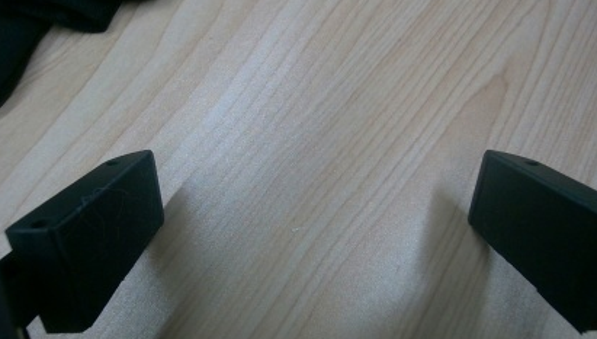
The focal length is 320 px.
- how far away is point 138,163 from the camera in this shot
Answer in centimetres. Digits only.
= 7.3
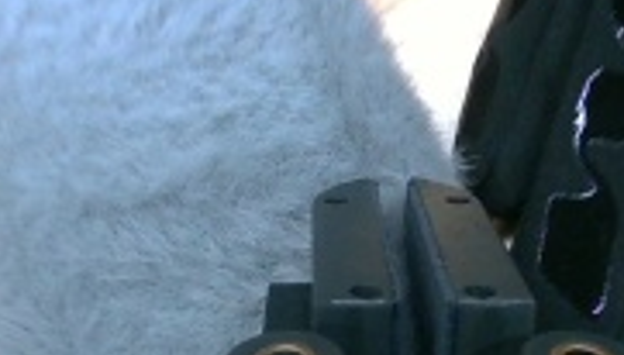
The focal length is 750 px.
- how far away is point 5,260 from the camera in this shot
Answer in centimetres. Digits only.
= 13.1
